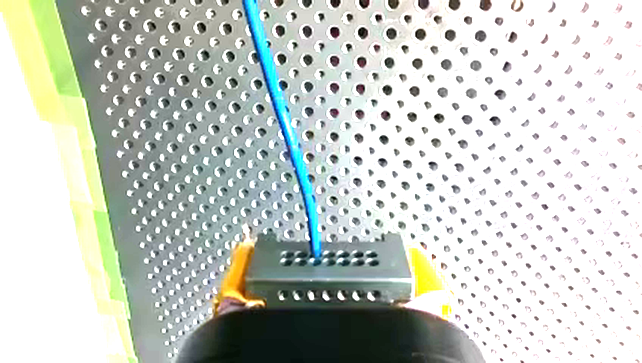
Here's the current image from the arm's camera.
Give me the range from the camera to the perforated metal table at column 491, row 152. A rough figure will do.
Around 35 centimetres.
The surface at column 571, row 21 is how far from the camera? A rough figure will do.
Around 30 centimetres.
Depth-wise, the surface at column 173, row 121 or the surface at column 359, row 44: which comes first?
The surface at column 359, row 44.
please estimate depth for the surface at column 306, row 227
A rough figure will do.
Around 42 centimetres.
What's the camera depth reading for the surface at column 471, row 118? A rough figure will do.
Around 34 centimetres.
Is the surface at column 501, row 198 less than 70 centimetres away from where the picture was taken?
Yes.
